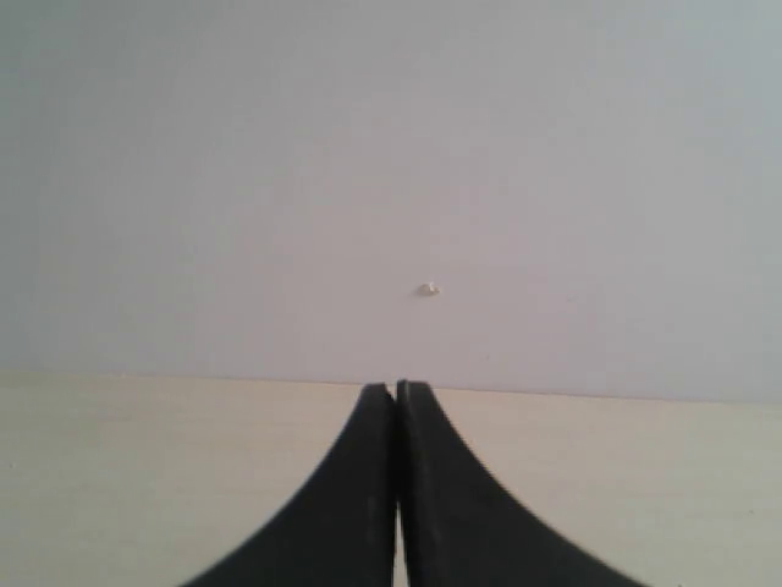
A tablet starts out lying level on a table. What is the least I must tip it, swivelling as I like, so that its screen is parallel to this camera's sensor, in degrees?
73
